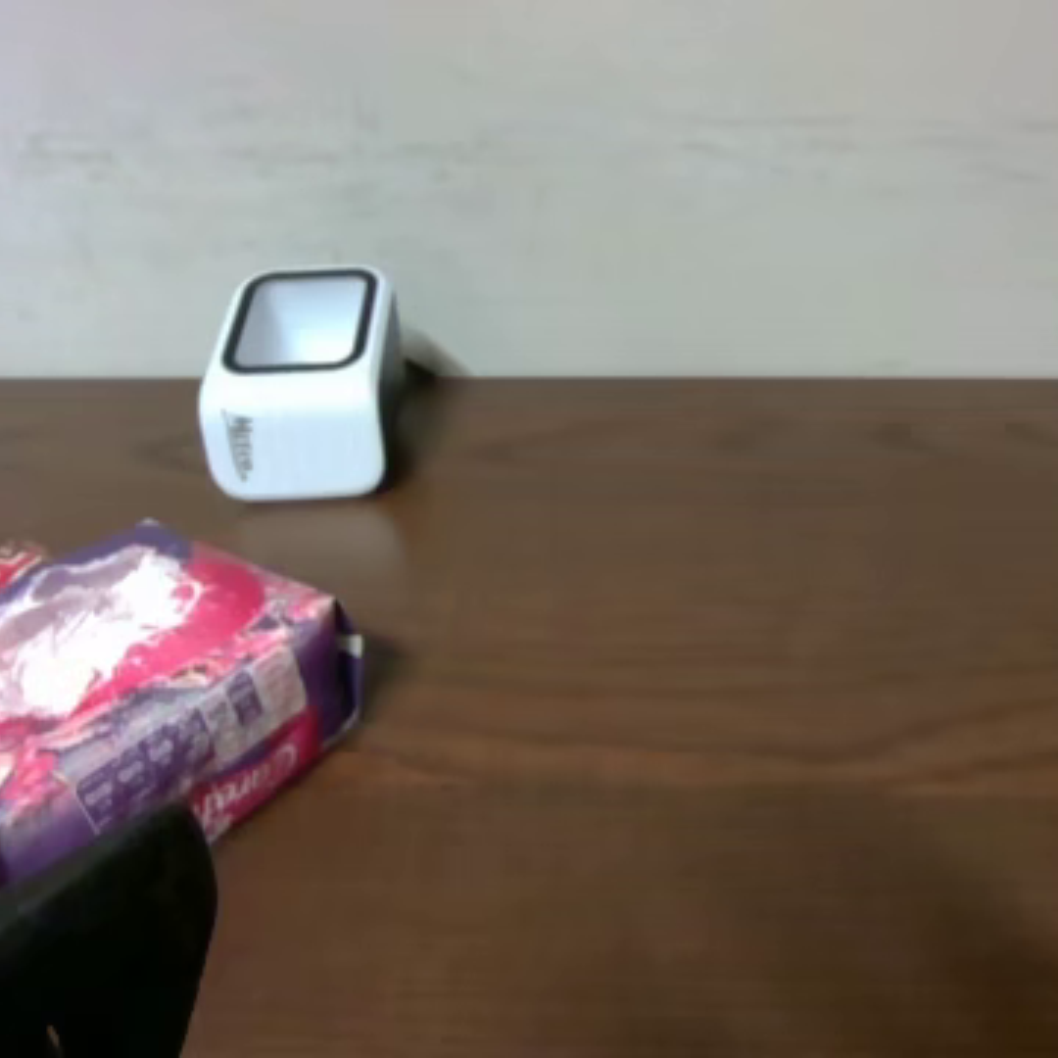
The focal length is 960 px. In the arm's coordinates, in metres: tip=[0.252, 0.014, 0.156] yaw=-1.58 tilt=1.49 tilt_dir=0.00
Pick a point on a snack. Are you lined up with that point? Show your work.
Snack: at (136, 686)
Where the gripper would land if lowered vertically: below the picture
Error right in the picture ≈ -0.161 m
Error up in the picture ≈ 0.155 m
Picture right, in the arm's axes = (cos(yaw), sin(yaw)) = (cos(-1.58), sin(-1.58)) = (-0.009, -1.000)
Picture up, in the arm's axes = (-sin(yaw), cos(yaw)) = (1.000, -0.009)
Move = error right × picture right + error up × picture up = -0.161 × (-0.009, -1.000) + 0.155 × (1.000, -0.009) = (0.156, 0.160) m
New position = tip + move = (0.252, 0.014) + (0.156, 0.160) = (0.408, 0.174) m
Length of the move = √(0.156² + 0.160²) = 0.223 m
Lined up (within 0.02 m)? 0.223 ≥ 0.02, so no
